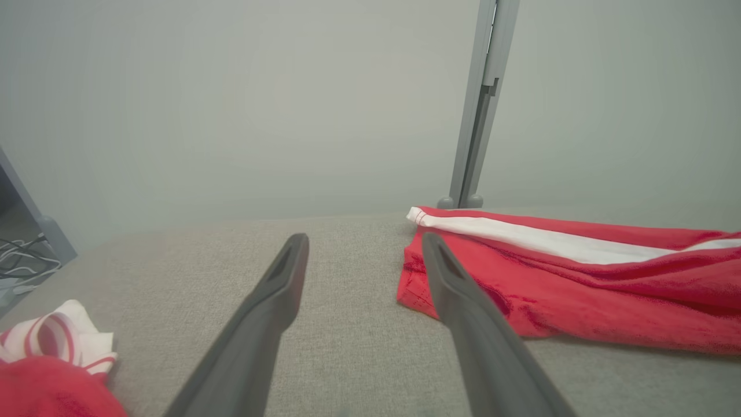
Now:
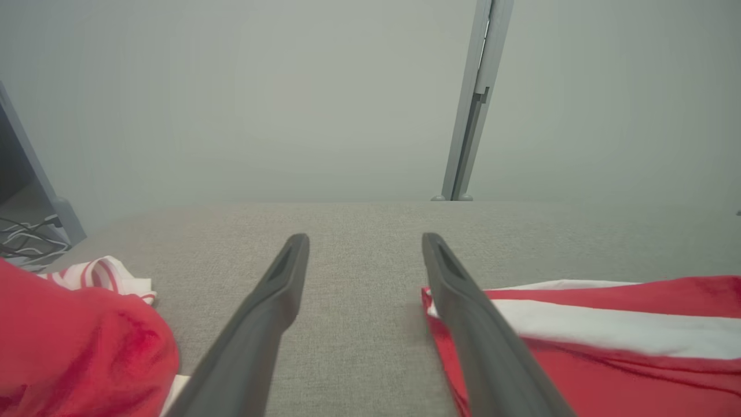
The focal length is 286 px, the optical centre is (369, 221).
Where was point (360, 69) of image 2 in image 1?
[355, 64]
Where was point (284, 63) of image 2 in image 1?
[272, 62]
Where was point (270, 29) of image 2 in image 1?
[253, 24]
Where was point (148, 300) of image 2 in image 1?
[105, 366]
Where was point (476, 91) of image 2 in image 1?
[484, 83]
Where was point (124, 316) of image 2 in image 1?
[66, 402]
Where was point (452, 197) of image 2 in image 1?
[461, 198]
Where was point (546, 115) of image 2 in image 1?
[561, 106]
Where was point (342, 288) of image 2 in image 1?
[340, 339]
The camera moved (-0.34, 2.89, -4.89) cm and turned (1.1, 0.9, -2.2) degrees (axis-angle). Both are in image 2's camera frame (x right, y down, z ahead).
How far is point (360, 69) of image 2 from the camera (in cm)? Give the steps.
In image 1: (355, 64)
Lens distortion: small
Corrected for the turn = (355, 64) rotated by (-1.1, -0.9, 2.2) degrees = (357, 70)
Parallax in x = 357 - 360 = -3 px, too small to triangulate
Depth ≈ 57.4 cm
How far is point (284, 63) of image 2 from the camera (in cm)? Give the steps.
In image 1: (272, 62)
Lens distortion: small
Corrected for the turn = (272, 62) rotated by (-1.1, -0.9, 2.2) degrees = (274, 65)
Parallax in x = 274 - 284 = -10 px
Pixels from centre = 274 - 369 = -95 px
Depth = (focal length × move right - pixels from centre × move ahead) / parallax = (286 × (-0.34) - (-95) × (-4.89)) / (-10) = (-97.24 - 464.55) / (-10) = -561.79 / (-10) = 56.2 cm
